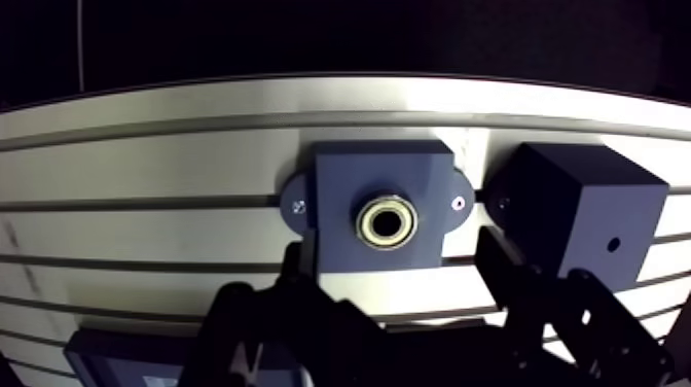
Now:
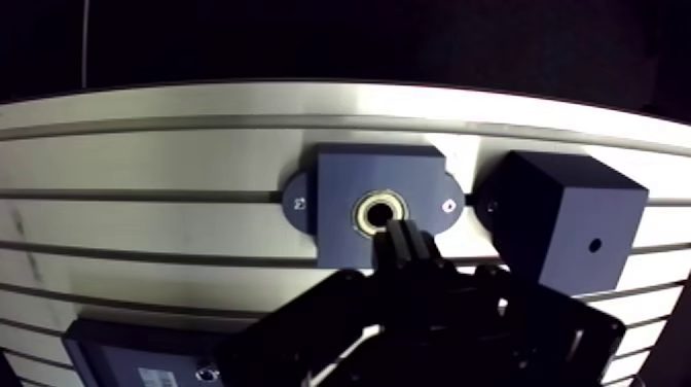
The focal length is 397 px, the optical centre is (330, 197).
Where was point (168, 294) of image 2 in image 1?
[168, 303]
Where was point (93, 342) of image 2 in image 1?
[95, 354]
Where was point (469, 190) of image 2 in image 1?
[479, 186]
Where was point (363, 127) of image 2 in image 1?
[364, 123]
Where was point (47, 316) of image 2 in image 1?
[48, 327]
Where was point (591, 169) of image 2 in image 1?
[608, 161]
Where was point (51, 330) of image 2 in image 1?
[53, 341]
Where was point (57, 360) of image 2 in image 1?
[58, 369]
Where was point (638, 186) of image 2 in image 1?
[657, 180]
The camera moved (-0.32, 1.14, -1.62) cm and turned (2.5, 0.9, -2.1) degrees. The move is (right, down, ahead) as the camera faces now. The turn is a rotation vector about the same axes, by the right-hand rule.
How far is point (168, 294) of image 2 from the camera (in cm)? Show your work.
Match in image 1: (168, 303)
Lens distortion: too large to triangulate
Depth: about 28.5 cm
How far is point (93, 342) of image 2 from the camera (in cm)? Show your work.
Match in image 1: (95, 354)
Lens distortion: too large to triangulate
Depth: about 26.9 cm
